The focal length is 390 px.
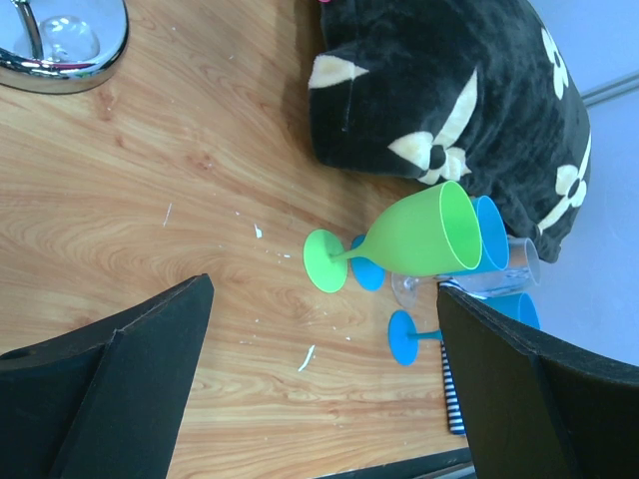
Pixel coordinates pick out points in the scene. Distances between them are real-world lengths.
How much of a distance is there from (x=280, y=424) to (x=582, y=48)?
87.3 cm

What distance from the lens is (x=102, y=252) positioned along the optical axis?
27.5 centimetres

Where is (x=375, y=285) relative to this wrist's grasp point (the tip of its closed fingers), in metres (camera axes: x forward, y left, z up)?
(0.368, -0.067, -0.038)

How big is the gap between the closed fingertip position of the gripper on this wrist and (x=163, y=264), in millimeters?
203

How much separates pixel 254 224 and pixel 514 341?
1.052 ft

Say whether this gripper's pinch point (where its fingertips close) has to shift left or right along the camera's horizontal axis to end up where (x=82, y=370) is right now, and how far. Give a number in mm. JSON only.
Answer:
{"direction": "left", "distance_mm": 45}

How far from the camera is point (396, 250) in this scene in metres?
0.356

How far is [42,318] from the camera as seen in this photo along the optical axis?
0.790 feet

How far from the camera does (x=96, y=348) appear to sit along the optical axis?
3.11 inches

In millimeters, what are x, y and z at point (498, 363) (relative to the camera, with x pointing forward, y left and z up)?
(97, -43, -30)

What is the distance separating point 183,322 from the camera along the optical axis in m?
0.122

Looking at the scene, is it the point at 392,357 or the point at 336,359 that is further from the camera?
the point at 392,357

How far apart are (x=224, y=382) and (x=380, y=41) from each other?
368 mm

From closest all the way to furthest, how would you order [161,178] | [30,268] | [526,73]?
[30,268] → [161,178] → [526,73]

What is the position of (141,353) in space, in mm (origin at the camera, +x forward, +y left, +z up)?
(95, 45, -27)

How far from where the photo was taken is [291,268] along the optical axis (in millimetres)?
411

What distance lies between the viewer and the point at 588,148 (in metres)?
0.646

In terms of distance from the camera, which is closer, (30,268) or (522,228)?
(30,268)

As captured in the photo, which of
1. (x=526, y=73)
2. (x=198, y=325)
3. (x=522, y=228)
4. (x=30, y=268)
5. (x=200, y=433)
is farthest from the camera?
(x=522, y=228)

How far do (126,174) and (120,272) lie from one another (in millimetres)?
78

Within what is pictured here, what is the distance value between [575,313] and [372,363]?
0.537 metres

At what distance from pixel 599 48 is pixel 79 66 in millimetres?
899

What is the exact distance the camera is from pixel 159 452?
0.107 meters

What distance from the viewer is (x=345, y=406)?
1.397 feet

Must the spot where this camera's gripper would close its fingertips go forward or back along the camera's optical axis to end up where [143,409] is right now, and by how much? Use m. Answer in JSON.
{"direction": "back", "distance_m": 0.052}

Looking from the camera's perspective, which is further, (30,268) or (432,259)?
(432,259)

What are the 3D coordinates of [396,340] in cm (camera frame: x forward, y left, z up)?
(52.5, -9.6, -13.2)
